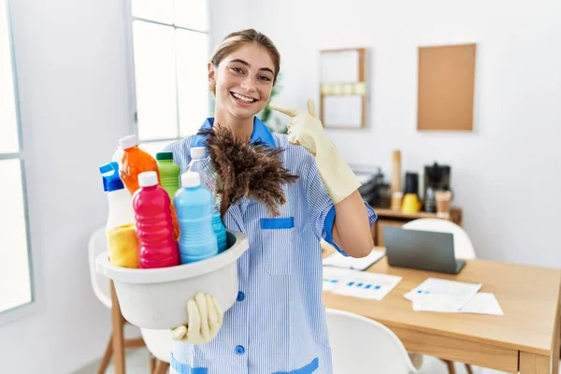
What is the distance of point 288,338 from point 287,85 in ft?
9.38

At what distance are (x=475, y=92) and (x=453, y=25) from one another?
0.44 metres

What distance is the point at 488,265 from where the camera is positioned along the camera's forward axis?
205 cm

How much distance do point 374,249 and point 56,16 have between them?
6.14 ft

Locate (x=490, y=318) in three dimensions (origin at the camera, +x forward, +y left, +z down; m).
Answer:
(1.54, -0.65, 0.41)

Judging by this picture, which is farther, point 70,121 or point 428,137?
point 428,137

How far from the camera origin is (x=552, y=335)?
1.44 m

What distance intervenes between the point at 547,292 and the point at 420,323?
22.4 inches

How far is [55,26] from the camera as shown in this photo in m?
2.39

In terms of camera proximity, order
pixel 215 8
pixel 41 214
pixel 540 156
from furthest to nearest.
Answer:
pixel 215 8 > pixel 540 156 > pixel 41 214

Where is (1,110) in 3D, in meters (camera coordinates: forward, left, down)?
(2.22, 1.24, -0.34)

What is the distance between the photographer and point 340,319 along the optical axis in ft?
4.66

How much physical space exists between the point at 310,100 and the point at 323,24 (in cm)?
264

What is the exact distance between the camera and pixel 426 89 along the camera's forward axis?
3227 millimetres

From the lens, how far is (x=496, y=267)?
79.5 inches

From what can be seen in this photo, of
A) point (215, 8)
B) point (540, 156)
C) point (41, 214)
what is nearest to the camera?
point (41, 214)

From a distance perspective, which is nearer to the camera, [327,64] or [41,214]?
[41,214]

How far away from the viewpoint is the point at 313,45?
3.58 metres

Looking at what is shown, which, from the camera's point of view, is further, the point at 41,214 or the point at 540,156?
the point at 540,156

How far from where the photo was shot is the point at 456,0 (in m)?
3.10

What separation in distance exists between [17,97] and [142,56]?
87 centimetres

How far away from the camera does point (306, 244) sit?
111 cm

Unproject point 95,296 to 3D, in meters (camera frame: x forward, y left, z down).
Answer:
(2.69, 0.99, 0.59)
